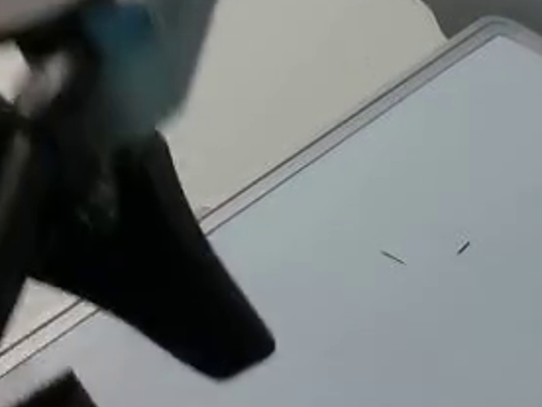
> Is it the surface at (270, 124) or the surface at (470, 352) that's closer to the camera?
the surface at (470, 352)
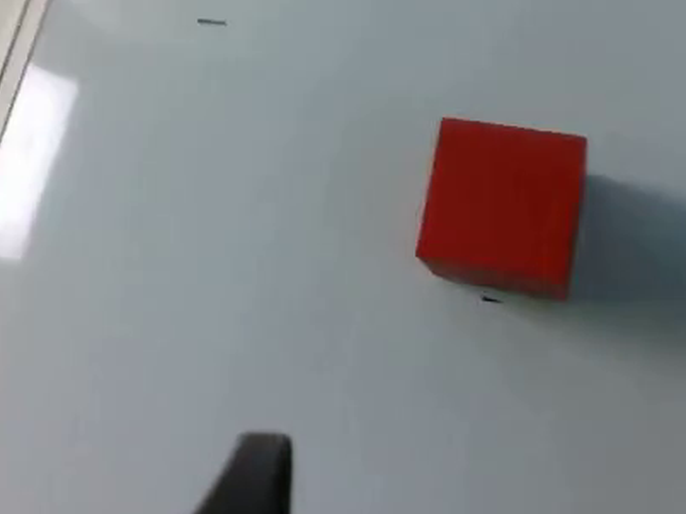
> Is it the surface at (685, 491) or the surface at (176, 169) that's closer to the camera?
the surface at (685, 491)
